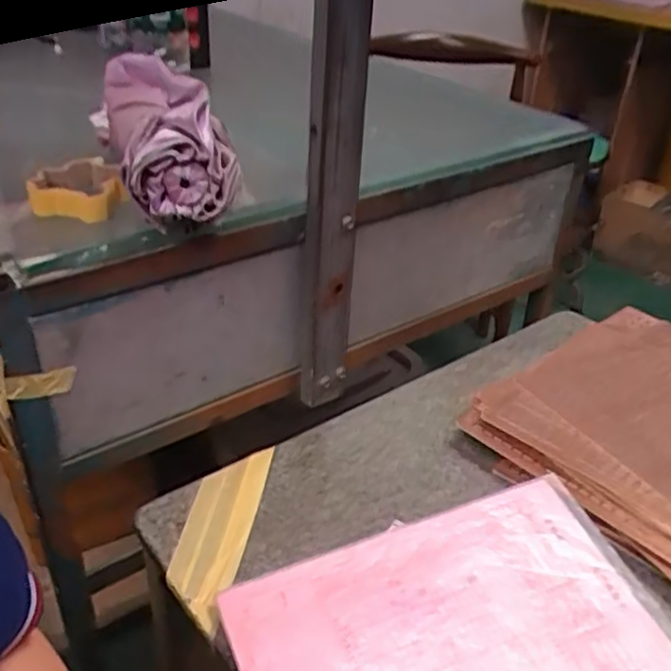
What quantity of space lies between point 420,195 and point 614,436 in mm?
291

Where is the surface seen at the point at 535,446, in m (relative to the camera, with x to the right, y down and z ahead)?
(0.182, 0.101, 0.644)

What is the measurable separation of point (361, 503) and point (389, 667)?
162 mm

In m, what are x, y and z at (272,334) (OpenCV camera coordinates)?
(-0.055, -0.001, 0.619)

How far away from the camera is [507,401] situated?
2.246 feet

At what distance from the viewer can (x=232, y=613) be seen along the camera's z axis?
512 millimetres

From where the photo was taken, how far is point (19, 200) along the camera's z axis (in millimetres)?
874

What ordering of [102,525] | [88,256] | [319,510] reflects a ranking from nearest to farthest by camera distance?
[88,256] < [319,510] < [102,525]

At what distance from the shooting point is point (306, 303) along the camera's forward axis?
62.2 centimetres

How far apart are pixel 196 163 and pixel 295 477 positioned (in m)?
0.308

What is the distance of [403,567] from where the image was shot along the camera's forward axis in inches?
21.32

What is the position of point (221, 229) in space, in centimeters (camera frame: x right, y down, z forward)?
(-8.8, -8.2, 54.4)

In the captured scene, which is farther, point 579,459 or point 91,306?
point 579,459

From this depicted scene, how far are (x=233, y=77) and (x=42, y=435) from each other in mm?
763

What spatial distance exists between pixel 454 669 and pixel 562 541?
14.9cm

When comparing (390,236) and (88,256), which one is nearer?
(88,256)

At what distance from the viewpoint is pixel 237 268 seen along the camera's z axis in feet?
1.843

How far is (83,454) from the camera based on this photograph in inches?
21.65

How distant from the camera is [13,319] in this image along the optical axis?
0.466 m

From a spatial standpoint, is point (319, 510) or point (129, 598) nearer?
point (319, 510)

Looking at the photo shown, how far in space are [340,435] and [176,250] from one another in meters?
0.267

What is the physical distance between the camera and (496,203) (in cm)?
71.5

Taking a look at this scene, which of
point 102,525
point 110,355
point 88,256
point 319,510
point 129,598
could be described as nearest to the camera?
point 88,256
